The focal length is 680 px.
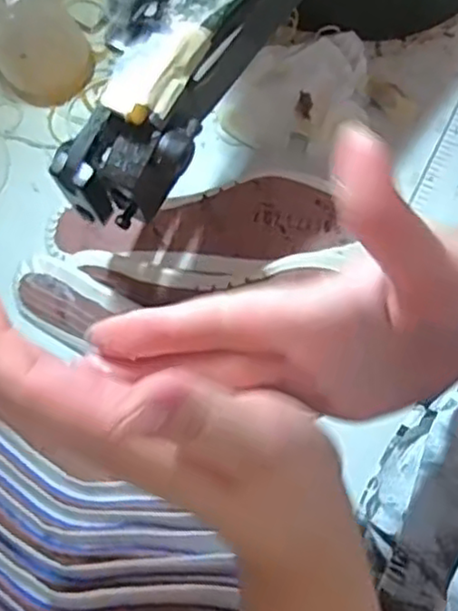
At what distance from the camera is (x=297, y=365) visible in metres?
0.244

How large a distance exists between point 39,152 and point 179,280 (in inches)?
6.04

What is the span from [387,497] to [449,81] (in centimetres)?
31.6

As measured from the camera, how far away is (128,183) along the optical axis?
320mm

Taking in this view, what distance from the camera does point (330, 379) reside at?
0.835 feet

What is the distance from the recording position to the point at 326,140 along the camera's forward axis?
489 mm

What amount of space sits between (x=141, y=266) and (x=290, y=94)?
0.169 metres

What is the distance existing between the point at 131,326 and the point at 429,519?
0.192m

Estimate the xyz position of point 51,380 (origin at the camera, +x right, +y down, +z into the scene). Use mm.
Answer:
(-55, 23, 220)

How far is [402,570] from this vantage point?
0.334m

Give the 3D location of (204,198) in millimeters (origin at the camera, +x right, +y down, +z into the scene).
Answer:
(-15, -72, 453)

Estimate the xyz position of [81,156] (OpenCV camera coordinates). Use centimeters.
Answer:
(-6.9, -7.1, 32.7)

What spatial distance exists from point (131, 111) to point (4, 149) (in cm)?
23.4

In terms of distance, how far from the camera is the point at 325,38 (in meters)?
0.504

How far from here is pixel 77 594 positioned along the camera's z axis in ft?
1.192

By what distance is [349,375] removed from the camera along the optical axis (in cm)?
25.6

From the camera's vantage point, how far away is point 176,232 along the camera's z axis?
1.494 ft
